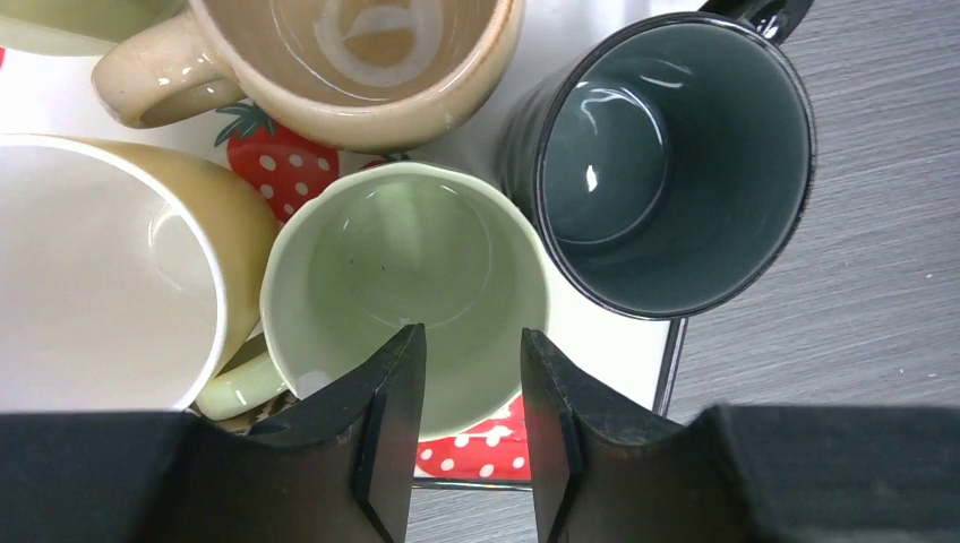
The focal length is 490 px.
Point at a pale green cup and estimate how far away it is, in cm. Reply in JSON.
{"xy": [408, 249], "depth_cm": 20.6}
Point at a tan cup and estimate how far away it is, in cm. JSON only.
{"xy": [371, 72], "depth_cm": 20.4}
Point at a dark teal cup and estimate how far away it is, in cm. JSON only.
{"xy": [658, 144], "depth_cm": 22.1}
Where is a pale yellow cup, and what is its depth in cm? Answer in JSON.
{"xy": [138, 231], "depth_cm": 19.9}
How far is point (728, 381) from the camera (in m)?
0.271
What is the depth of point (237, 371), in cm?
15.4
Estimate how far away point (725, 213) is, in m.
0.182
